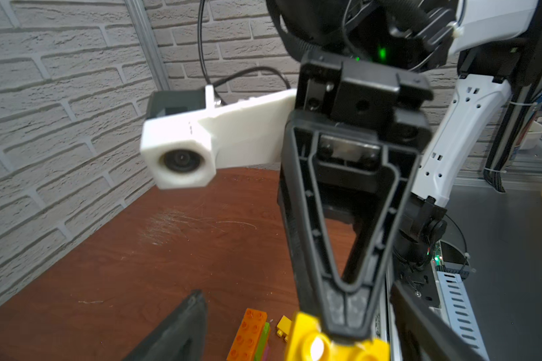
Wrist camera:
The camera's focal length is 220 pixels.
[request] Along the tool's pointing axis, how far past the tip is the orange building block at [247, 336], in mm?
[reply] 112
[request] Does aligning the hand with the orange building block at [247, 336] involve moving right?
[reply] no
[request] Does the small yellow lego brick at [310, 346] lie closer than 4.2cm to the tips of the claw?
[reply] yes
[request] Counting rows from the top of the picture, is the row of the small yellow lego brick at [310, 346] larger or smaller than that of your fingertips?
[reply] larger
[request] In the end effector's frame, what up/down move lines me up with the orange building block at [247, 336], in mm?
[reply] 241 down
